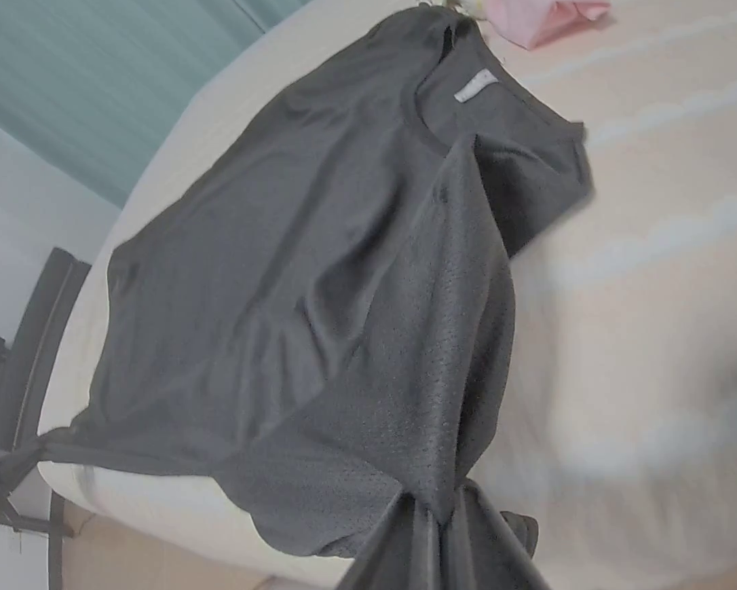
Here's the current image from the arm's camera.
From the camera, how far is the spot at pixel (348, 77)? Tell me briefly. About 325 mm from the camera.
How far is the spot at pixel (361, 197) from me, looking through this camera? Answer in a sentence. I'd estimate 226 mm.
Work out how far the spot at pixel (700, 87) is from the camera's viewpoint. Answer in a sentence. It's 121 mm away.
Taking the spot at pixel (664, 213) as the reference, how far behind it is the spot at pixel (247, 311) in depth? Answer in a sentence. It's 134 mm farther away.
